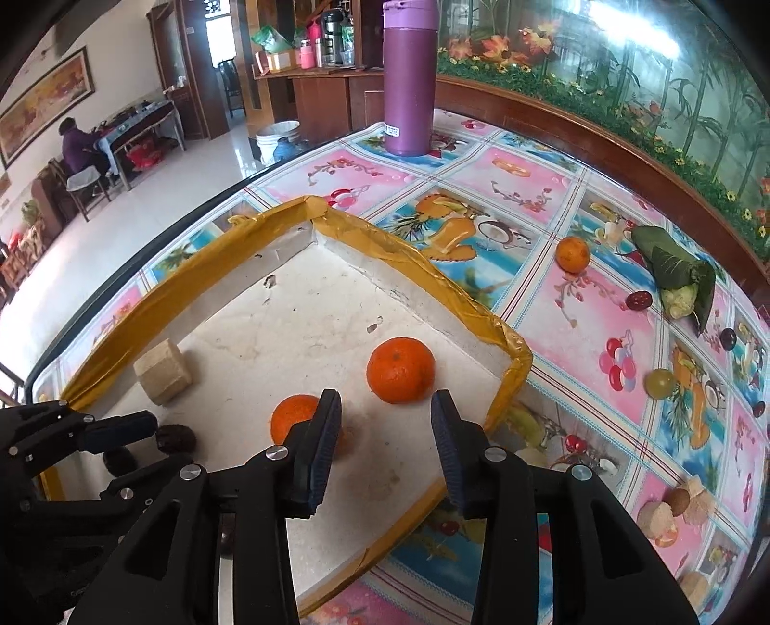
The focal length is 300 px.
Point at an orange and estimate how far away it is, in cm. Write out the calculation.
Position in the image: (402, 368)
Opposite edges: (366, 370), (434, 370)
Apparent span = 434 - 366 = 68 px
Physical span ≈ 3.5 cm
Depth = focal length × physical span / apparent span = 300 × 3.5 / 68 = 15.4 cm
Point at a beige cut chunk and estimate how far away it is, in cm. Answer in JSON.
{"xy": [161, 372], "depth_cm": 13.9}
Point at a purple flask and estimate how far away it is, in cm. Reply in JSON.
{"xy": [404, 72], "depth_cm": 24.7}
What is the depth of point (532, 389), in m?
0.160
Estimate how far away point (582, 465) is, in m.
0.065
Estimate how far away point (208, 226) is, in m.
0.255
